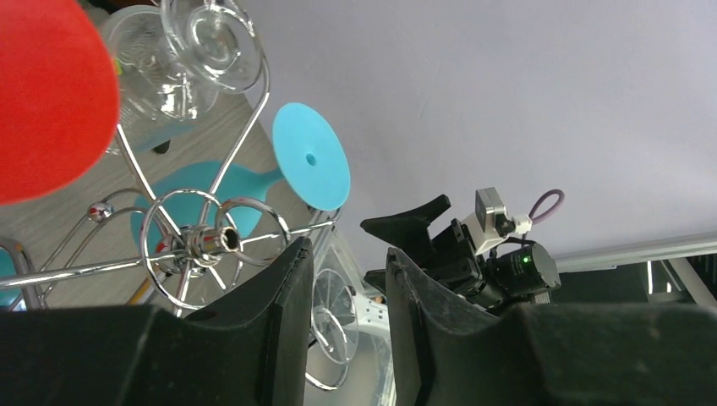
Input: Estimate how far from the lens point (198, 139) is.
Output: It's about 607 mm away.
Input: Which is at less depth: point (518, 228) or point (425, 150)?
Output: Point (518, 228) is closest.
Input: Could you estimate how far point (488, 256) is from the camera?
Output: The camera is 473 mm from point (488, 256).
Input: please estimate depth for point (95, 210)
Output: Estimated at 222 mm.
